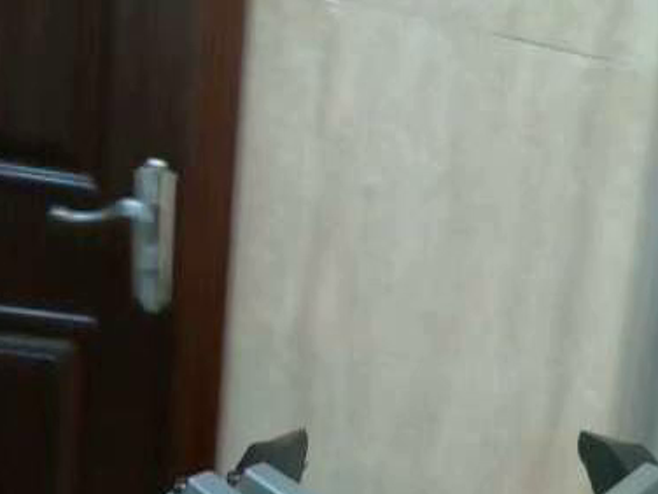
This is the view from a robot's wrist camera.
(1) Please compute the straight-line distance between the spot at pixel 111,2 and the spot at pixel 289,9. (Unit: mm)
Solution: Estimated: 247 mm.
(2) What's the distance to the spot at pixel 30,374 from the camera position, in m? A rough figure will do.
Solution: The spot at pixel 30,374 sits about 0.82 m away.
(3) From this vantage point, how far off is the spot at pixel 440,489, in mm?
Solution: 710 mm, roughly.
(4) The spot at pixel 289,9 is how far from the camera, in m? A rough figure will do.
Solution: Looks like 0.67 m.
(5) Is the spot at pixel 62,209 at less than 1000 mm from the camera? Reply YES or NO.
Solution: YES.
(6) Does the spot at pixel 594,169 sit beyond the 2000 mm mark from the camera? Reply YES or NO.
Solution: NO.
